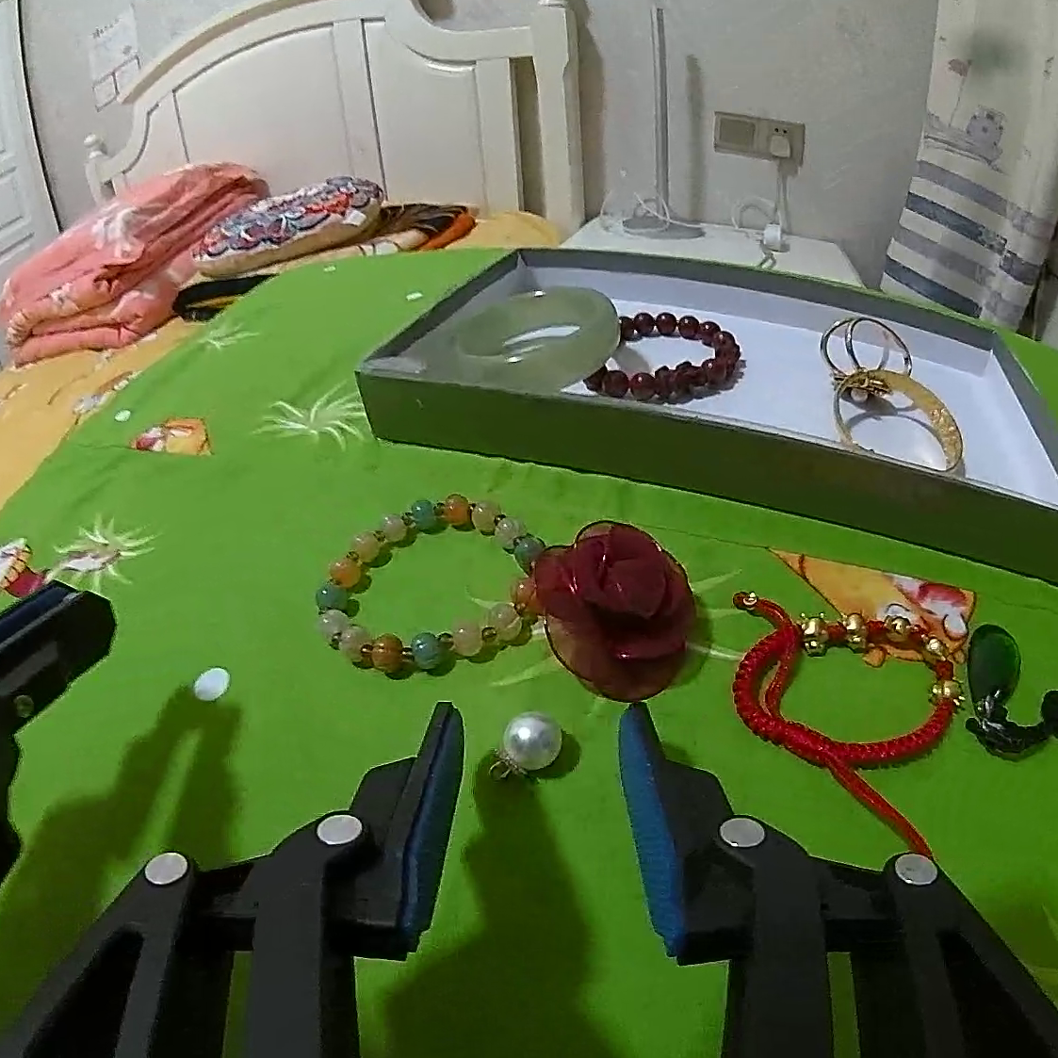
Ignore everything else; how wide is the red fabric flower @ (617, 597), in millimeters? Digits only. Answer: 38
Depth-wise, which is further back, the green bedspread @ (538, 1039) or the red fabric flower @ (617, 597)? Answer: red fabric flower
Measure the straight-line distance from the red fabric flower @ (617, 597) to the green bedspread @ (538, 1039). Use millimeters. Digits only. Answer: 103
